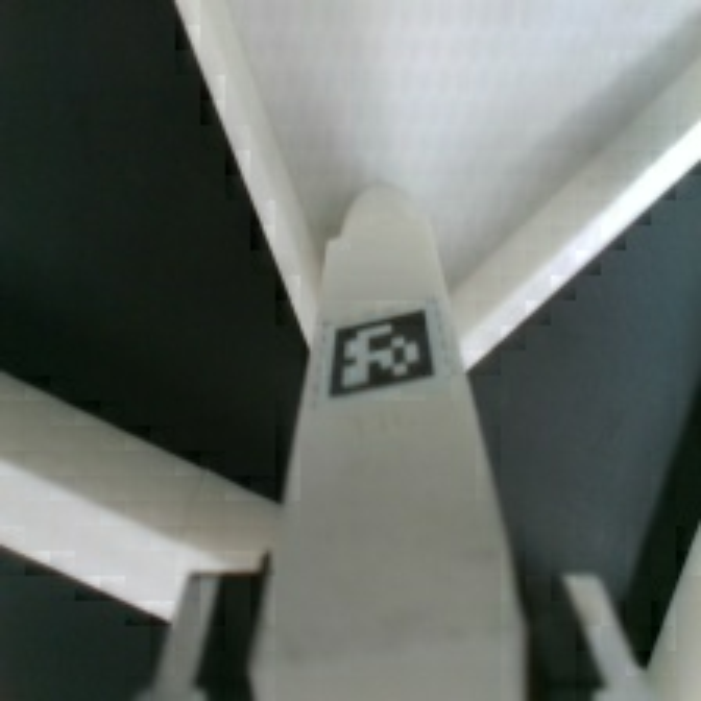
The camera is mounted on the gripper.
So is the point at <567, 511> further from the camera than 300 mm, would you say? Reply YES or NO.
NO

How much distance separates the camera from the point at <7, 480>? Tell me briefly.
The depth of the point at <7, 480> is 17.7 cm.

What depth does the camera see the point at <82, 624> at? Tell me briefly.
From the viewpoint of this photo, the point at <82, 624> is 22.6 cm away.

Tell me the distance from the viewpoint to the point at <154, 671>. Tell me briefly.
The point at <154, 671> sits 23.2 cm from the camera.

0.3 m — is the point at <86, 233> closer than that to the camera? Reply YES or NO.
YES

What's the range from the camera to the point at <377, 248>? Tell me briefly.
The camera is separated from the point at <377, 248> by 12.8 cm.

